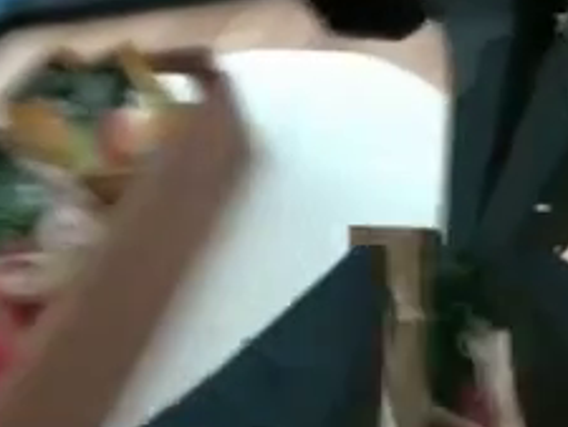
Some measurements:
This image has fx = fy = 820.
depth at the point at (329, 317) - 3.3 inches.
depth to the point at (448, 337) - 4.7 inches.
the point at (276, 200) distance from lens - 15.7 inches.
